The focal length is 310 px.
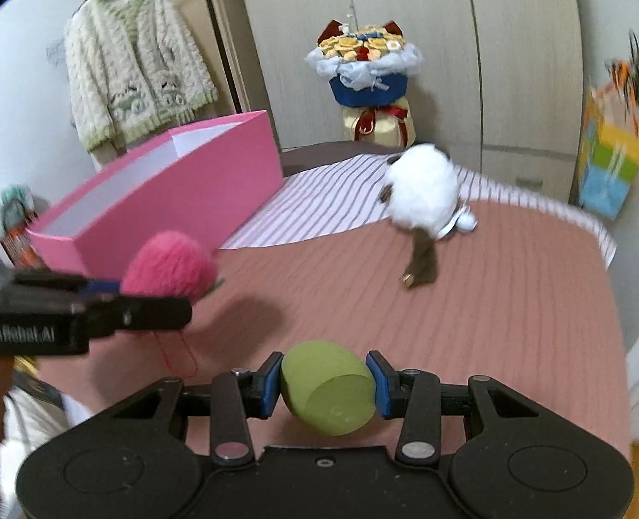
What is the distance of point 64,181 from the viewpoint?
1.15 m

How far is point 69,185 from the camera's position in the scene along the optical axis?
3.881 feet

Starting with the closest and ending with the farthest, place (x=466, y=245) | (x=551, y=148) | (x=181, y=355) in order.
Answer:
(x=181, y=355) → (x=466, y=245) → (x=551, y=148)

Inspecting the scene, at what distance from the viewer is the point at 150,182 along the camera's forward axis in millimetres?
237

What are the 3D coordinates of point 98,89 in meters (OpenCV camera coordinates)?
(-0.718, -0.579, 0.734)

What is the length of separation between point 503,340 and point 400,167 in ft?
0.54

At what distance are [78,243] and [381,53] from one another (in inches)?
27.53

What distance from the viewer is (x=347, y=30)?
654mm

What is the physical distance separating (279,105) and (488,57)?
0.71 m

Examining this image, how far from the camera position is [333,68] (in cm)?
63.1

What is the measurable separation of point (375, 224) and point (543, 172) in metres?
0.90

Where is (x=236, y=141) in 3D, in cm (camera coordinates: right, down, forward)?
(-9.2, -13.4, 32.9)

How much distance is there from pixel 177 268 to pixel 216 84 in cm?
127.3

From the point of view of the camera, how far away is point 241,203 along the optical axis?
1.159ft

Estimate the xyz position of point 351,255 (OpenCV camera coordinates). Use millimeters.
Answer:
(28, -4, 278)

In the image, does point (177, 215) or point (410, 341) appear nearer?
point (410, 341)

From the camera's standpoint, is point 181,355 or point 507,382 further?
point 181,355

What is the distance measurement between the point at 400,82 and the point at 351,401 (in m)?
0.76

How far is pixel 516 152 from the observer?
32.64 inches

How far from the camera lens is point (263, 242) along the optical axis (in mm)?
321

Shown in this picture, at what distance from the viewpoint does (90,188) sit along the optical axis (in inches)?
13.47

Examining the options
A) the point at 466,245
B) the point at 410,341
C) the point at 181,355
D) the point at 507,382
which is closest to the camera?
the point at 507,382

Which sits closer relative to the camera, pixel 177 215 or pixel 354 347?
pixel 354 347
